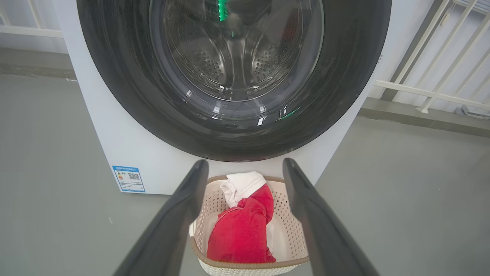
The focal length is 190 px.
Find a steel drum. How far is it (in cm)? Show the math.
Location: (237, 58)
Edge pixels: (170, 50), (299, 50)
Size in pixels = 299 - 170 = 129 px
Physical size: about 25.3 cm
Distance = focal length * physical size / size in pixels = 190 * 25.3 / 129 = 37.3 cm
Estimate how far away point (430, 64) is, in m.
1.292
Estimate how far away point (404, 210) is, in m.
0.692
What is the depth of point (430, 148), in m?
1.099
